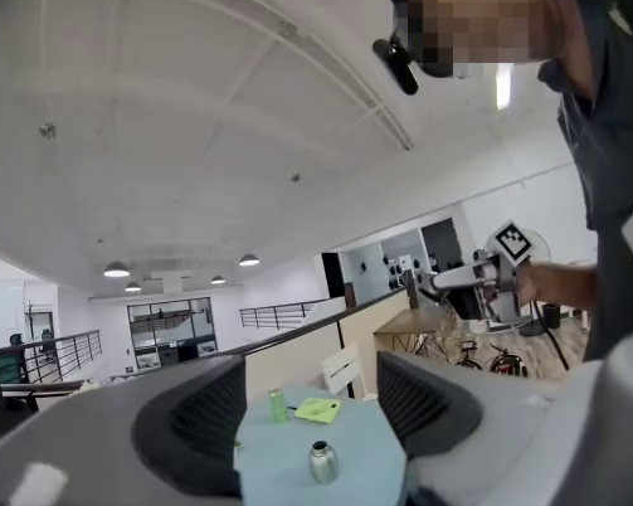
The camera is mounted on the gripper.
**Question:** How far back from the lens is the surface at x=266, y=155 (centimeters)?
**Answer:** 302cm.

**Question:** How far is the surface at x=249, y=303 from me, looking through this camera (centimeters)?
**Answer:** 595cm.

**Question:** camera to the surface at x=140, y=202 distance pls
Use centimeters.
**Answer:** 274cm.

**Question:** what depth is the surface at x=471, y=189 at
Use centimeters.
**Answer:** 258cm.

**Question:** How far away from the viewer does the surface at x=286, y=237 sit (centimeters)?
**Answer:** 524cm.

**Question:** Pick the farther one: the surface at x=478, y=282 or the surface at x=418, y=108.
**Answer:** The surface at x=418, y=108.

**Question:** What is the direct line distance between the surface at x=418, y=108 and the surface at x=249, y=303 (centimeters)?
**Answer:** 653cm.

